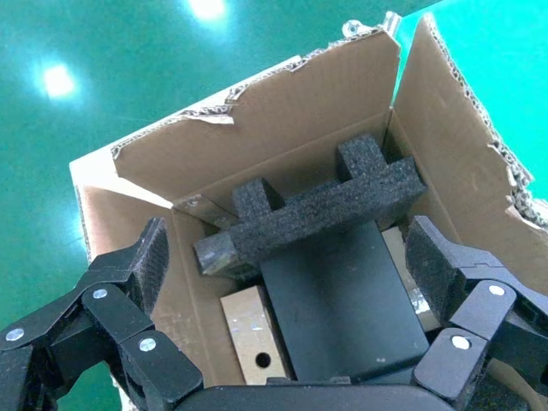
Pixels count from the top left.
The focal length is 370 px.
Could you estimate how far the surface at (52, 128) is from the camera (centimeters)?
About 53.1 centimeters.

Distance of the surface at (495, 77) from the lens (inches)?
Looks like 17.2 inches.

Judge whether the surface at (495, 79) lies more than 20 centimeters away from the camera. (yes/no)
yes

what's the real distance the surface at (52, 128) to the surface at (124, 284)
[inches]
20.5 inches

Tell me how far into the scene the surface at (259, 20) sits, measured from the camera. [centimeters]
Around 50.2 centimeters.

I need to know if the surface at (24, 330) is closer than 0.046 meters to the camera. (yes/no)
no

